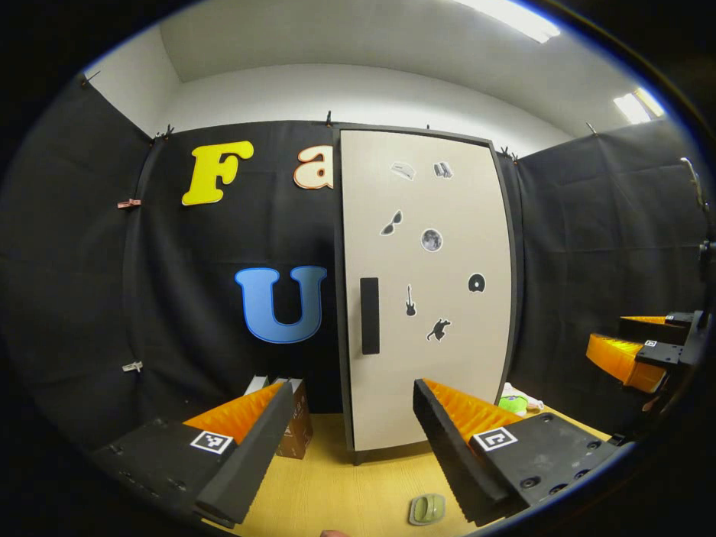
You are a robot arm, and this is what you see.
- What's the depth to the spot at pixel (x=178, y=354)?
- 63.7 centimeters
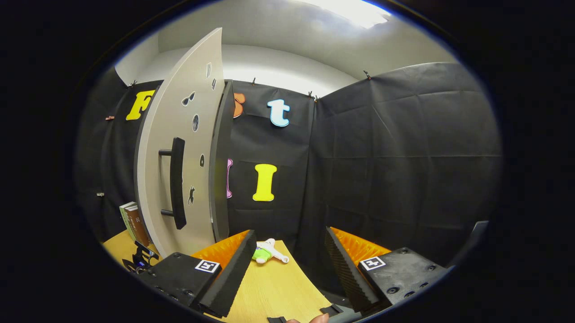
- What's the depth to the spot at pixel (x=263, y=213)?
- 101.1 centimeters
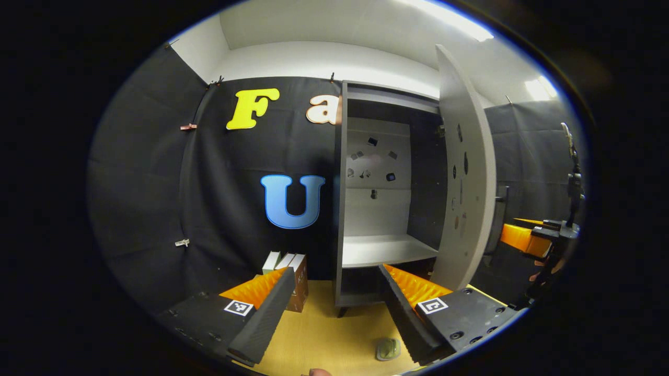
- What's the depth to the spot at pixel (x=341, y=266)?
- 41.0 centimeters
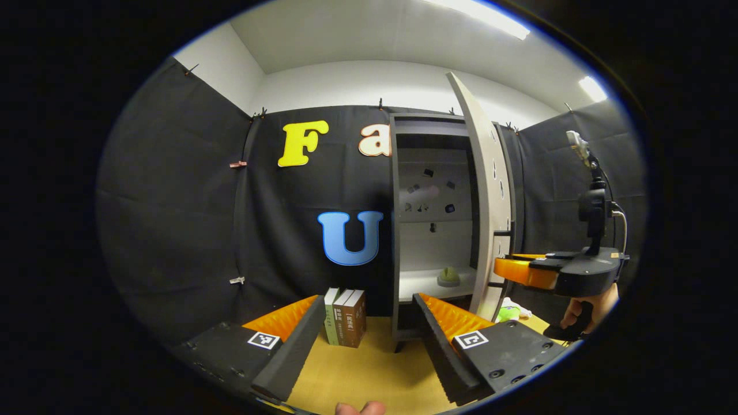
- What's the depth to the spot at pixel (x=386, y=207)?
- 86.1 centimeters
